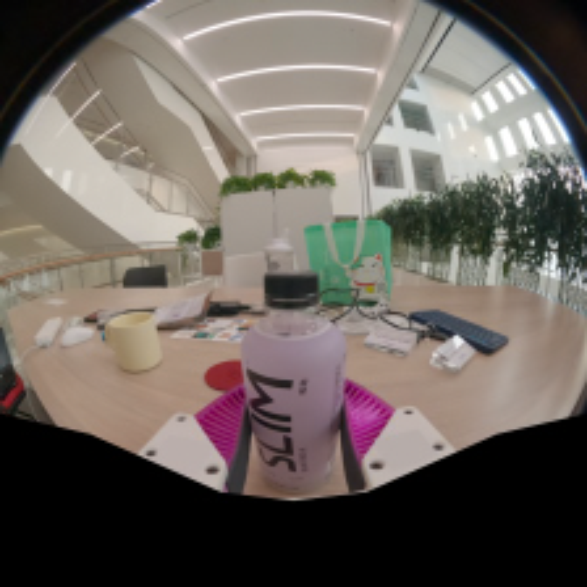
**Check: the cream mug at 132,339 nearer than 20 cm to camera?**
no

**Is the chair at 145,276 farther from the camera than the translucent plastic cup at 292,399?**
yes

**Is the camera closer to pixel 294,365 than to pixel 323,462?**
yes

